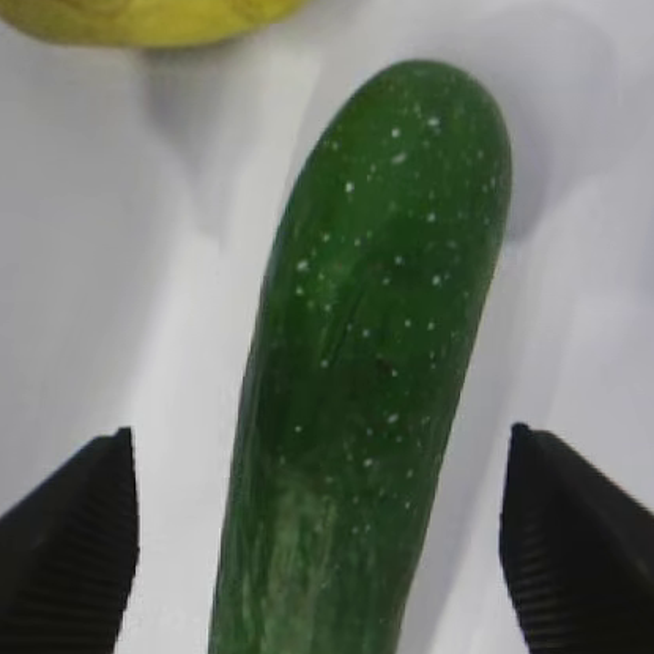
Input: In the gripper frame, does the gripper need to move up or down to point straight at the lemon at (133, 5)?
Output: The gripper should go up.
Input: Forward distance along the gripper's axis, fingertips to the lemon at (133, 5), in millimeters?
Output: Close to 44 mm.
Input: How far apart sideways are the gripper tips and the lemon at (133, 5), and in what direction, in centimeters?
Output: That's 3 cm left.
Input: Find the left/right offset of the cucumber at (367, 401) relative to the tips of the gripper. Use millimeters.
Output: Best guess: 10 mm right.
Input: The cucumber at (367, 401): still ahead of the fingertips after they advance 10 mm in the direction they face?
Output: yes
